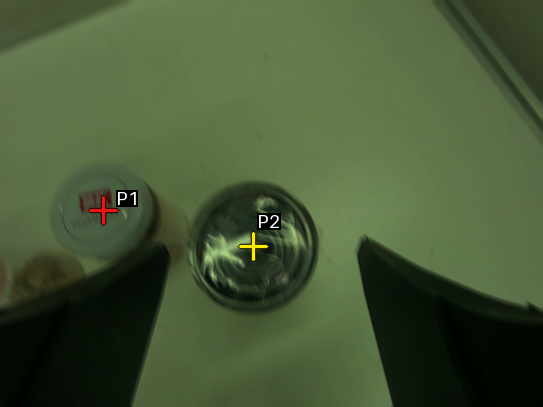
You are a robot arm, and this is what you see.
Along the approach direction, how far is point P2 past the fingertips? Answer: About 0.005 metres, forward only.
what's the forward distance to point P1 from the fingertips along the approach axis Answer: Looks like 0.049 metres.
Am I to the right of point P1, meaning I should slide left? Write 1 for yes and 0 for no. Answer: 1
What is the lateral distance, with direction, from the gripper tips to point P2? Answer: Estimate: 0.004 metres left.
